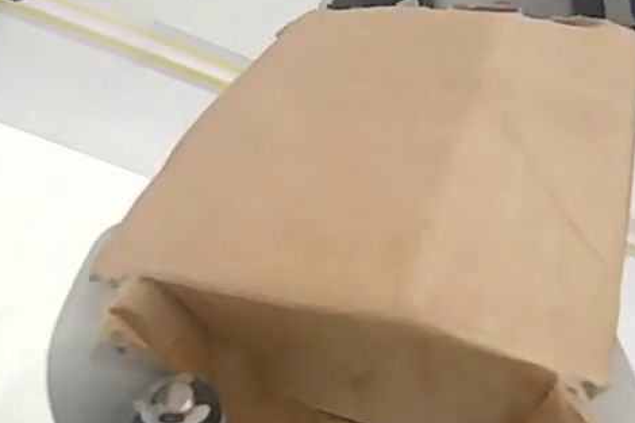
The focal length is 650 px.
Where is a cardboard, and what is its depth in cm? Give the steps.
Location: (387, 239)
Edge pixels: (97, 257), (615, 323)
Apparent span = √((615 - 97)² + (323 - 257)²) = 522 px
True span ≈ 6.9 cm
Distance from the camera = focal length · true span / apparent span = 650 · 6.9 / 522 = 8.6 cm
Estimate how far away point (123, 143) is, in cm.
205.9
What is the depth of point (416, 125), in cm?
9.9
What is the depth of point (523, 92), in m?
0.105
